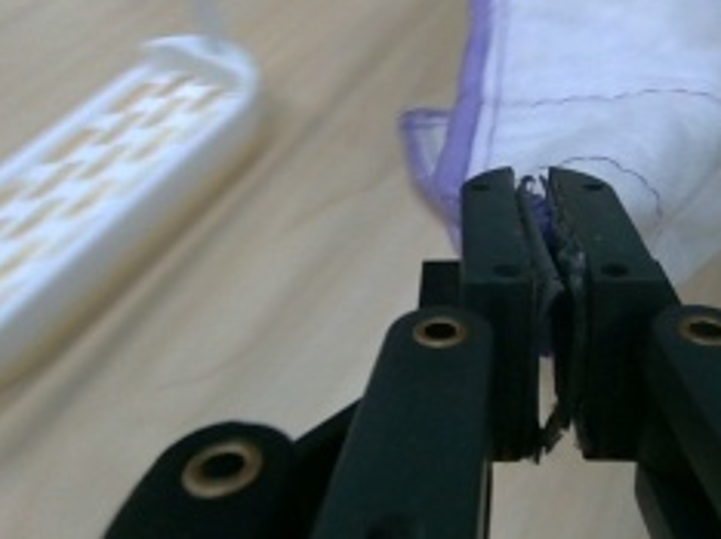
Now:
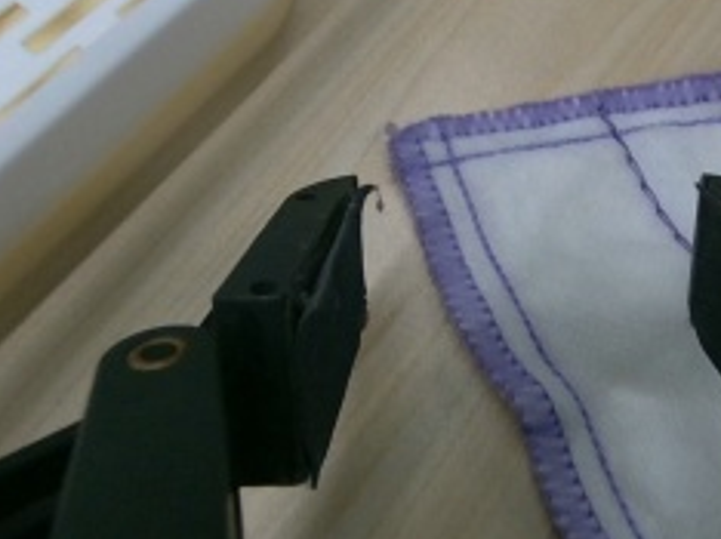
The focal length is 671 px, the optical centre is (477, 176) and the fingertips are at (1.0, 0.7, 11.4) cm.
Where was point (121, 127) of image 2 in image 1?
[180, 194]
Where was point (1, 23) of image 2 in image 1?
[115, 153]
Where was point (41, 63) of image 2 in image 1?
[137, 167]
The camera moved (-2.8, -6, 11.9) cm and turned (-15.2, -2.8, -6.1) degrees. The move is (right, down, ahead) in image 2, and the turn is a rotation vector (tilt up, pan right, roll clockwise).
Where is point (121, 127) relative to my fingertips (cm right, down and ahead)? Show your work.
Match in image 1: (180, 194)
Lens distortion: small
With the camera's turn undone = (180, 194) rotated by (15.2, 2.8, 6.1) degrees = (218, -16)
Shift in y = -16 − 127 = -143 px
Pixels from centre = -16 − 176 = -192 px
Depth = (focal length × move down − pixels from centre × move ahead) ÷ shift = (671 × (-6) − (-192) × 11.9) ÷ (-143) = (-4026 − (-2284.8)) ÷ (-143) = -1741.2 ÷ (-143) = 12.2 cm
Right of the camera = (x − centre x) × depth ÷ focal length = (121 − 477) × 12.2 ÷ 671 = -6.5 cm
Down from the camera = (y − centre y) × depth ÷ focal length = (127 − 176) × 12.2 ÷ 671 = -0.9 cm
Offset = (right, down, depth) − fingertips = (-6.5, -0.9, 12.2) − (1.0, 0.7, 11.4) = (-7.5, -1.6, 0.8) cm
Would the fingertips close on that exact spot? no
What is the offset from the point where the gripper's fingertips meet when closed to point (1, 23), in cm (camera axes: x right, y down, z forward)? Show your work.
Match in image 1: (115, 153)
Lens distortion: small
With the camera's turn undone = (115, 153) rotated by (15.2, 2.8, 6.1) degrees = (153, -67)
Shift in x = 153 − 1 = 152 px
Pixels from centre = 153 − 477 = -324 px
Depth = (focal length × move right − pixels from centre × move ahead) ÷ shift = (671 × (-2.8) − (-324) × 11.9) ÷ 152 = (-1878.8 − (-3855.6)) ÷ 152 = 1976.8 ÷ 152 = 13.0 cm
Right of the camera = (x − centre x) × depth ÷ focal length = (1 − 477) × 13.0 ÷ 671 = -9.2 cm
Down from the camera = (y − centre y) × depth ÷ focal length = (23 − 176) × 13.0 ÷ 671 = -3.0 cm
Offset = (right, down, depth) − fingertips = (-9.2, -3.0, 13.0) − (1.0, 0.7, 11.4) = (-10.2, -3.7, 1.6) cm
Would the fingertips close on that exact spot? no
